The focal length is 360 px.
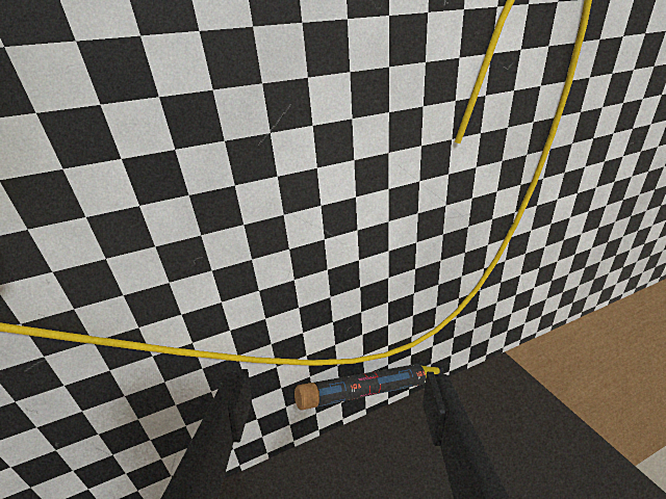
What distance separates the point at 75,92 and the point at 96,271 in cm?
6.9

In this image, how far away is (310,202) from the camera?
0.568ft

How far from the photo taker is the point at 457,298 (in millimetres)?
253

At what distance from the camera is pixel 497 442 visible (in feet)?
1.851

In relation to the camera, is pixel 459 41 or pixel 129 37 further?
pixel 459 41

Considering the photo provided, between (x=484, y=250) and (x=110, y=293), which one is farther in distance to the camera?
(x=484, y=250)

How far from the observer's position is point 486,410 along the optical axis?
0.612 metres

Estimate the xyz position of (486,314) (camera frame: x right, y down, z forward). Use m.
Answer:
(0.117, 0.050, 0.277)

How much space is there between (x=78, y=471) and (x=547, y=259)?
32.8cm

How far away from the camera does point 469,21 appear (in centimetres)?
16.3

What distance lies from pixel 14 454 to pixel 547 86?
12.92 inches

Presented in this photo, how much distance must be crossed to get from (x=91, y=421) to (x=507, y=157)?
0.263 meters

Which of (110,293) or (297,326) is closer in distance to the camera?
(110,293)

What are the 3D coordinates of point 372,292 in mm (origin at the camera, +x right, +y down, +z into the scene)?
(23, 26, 217)

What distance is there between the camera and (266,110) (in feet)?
0.480

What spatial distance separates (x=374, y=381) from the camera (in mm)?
240

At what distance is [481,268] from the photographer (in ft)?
0.816

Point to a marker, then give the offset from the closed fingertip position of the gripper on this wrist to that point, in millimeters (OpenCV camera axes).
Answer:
[360,385], offset (17, 47, 127)
